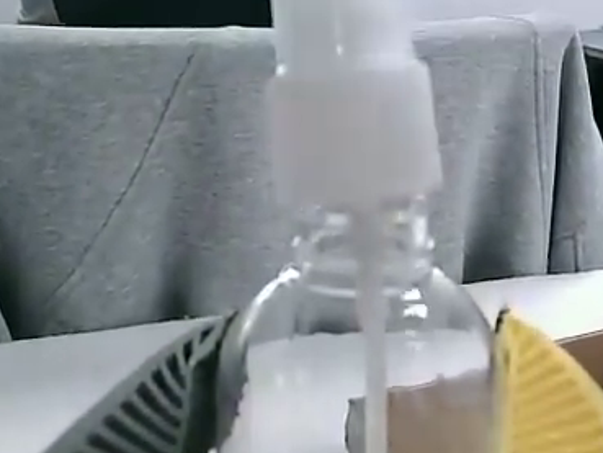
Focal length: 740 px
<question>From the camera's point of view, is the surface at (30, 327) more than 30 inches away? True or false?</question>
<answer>false</answer>
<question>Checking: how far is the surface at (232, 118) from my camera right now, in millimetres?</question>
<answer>around 462 millimetres</answer>
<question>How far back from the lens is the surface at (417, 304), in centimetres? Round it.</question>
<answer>around 11 centimetres</answer>
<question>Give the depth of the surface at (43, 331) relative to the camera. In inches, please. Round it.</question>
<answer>around 20 inches</answer>
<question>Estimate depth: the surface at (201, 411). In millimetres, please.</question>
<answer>around 111 millimetres</answer>
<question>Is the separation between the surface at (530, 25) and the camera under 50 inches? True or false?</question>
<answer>true</answer>
